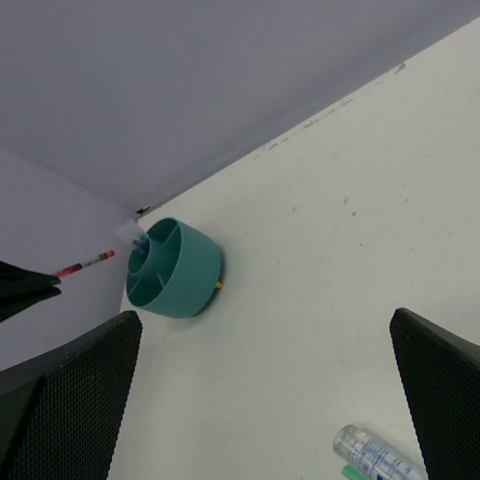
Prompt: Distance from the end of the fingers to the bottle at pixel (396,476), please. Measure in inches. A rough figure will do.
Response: The gap is 11 inches.

